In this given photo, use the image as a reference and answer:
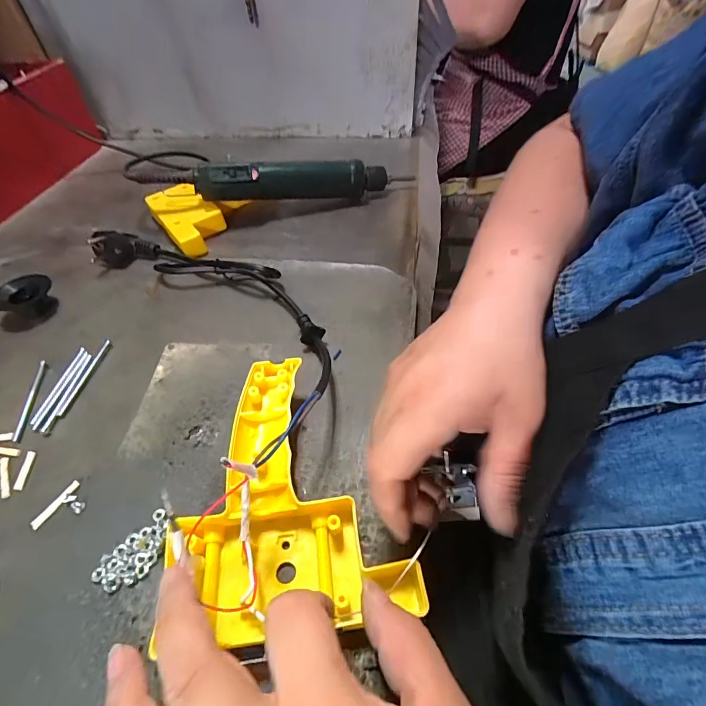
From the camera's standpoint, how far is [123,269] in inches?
16.25

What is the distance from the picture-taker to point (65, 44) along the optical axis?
572mm

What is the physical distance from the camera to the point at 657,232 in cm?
19.2

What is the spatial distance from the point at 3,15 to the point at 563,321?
2.625 ft

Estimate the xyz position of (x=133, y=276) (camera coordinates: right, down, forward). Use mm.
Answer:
(-223, -77, 402)

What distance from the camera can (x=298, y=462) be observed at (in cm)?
25.5

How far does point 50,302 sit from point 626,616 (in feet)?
1.551

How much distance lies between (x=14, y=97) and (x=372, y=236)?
0.488m

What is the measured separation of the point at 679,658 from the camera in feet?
0.428

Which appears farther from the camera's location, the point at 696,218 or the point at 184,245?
the point at 184,245

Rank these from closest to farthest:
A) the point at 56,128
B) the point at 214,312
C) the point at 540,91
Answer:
the point at 214,312
the point at 56,128
the point at 540,91

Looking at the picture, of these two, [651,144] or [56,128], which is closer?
[651,144]

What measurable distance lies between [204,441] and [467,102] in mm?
1154

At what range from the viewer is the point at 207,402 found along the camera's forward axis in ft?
0.924

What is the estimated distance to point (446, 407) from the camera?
0.179 meters

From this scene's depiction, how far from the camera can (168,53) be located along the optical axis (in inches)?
22.50

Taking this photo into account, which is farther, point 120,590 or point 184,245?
point 184,245

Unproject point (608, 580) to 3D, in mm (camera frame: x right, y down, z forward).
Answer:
(98, 87, 151)

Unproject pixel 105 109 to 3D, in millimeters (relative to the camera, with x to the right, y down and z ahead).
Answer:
(-405, -398, 644)

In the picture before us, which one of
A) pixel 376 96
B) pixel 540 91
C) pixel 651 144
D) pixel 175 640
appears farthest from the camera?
pixel 540 91

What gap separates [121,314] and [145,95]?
0.465 meters

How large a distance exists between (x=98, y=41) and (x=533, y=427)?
30.04 inches

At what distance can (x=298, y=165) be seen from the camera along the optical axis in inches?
17.73
